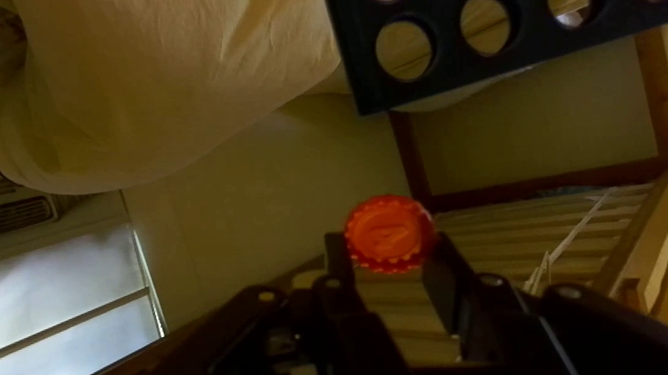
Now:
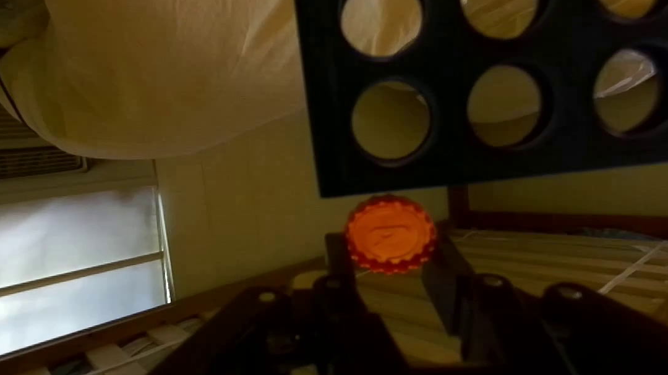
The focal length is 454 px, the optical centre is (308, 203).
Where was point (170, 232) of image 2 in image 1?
[151, 266]
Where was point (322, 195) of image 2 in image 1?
[362, 115]
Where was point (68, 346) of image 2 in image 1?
out of view
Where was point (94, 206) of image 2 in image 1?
[72, 253]
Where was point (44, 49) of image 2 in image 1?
[23, 91]
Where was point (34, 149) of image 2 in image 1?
[1, 207]
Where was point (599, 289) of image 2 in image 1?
[564, 238]
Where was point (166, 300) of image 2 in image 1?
[160, 335]
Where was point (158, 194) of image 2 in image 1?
[133, 230]
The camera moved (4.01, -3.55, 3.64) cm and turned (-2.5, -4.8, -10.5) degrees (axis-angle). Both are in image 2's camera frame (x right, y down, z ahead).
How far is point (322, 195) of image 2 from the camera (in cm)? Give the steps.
Match in image 1: (362, 115)
Lens distortion: small
Corrected for the turn = (362, 115) rotated by (2.5, 4.8, 10.5) degrees = (419, 108)
Parallax in x = 419 - 322 = 97 px
Pixels from centre = 419 - 308 = 111 px
Depth = (focal length * move right - pixels from centre * move ahead) / parallax = (454 * 4.01 - 111 * 3.64) / 97 = (1820.54 - 404.04) / 97 = 1416.5 / 97 = 14.6 cm
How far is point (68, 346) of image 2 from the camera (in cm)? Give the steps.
Match in image 1: out of view, so can't triangulate
Depth ≈ 108.6 cm
